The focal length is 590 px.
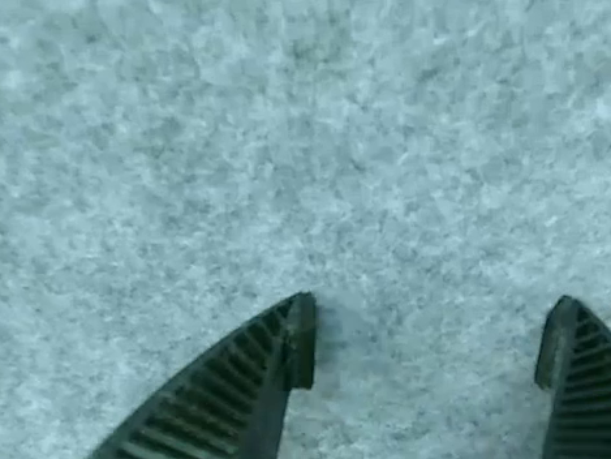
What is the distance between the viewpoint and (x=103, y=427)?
6.40 inches

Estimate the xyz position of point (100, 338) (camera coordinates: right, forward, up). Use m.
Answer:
(-0.050, 0.151, -0.026)

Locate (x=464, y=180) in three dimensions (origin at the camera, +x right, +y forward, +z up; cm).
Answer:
(3.4, 12.4, 1.0)

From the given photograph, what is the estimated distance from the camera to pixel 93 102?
4.95 inches

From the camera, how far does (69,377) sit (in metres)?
0.157

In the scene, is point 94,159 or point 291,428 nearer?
point 94,159

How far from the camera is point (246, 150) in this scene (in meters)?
0.126

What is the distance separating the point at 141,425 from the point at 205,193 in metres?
0.054

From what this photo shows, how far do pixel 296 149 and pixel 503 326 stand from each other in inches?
2.53

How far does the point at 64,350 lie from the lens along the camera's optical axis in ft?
0.503

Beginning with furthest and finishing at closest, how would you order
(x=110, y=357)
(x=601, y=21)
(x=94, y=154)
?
(x=110, y=357)
(x=94, y=154)
(x=601, y=21)

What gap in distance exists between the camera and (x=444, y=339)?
0.460 ft

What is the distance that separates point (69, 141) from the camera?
130 mm

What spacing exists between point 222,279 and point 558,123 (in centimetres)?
8.2

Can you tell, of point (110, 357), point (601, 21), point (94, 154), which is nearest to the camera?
point (601, 21)

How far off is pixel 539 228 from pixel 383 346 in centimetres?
4.6

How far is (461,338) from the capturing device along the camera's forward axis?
139 mm

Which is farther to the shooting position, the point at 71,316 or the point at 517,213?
the point at 71,316

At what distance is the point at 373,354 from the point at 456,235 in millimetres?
37

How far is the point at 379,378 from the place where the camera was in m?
0.146

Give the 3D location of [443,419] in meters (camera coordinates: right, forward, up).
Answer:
(0.035, 0.149, -0.048)

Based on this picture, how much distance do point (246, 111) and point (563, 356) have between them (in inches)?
3.06
